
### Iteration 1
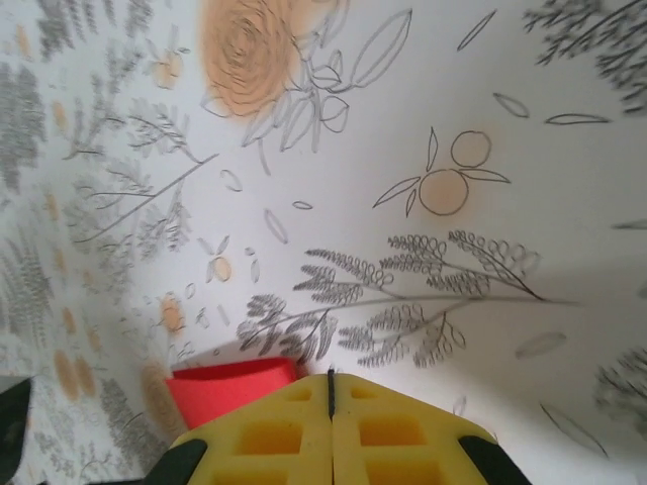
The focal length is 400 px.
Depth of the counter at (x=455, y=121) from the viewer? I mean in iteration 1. 8.5 centimetres

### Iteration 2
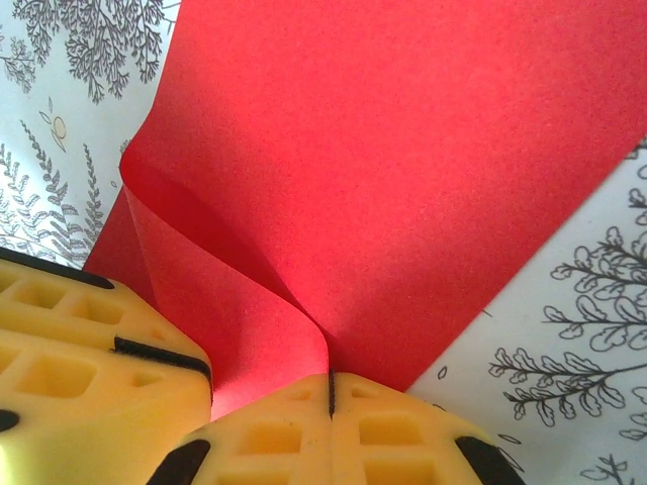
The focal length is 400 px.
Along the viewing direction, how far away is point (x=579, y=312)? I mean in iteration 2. 6.3 centimetres
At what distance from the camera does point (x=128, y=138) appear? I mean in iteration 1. 17.2 centimetres
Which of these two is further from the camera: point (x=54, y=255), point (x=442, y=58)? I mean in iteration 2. point (x=54, y=255)
